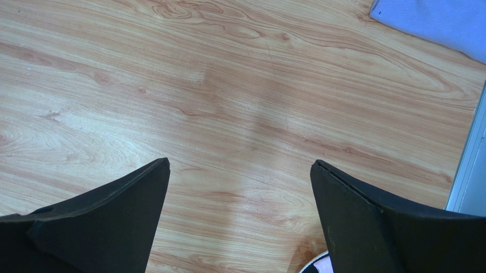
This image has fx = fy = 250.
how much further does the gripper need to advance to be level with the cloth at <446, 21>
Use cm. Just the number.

20.1

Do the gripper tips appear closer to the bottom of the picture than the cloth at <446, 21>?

yes

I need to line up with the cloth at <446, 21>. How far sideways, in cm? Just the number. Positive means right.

24.0

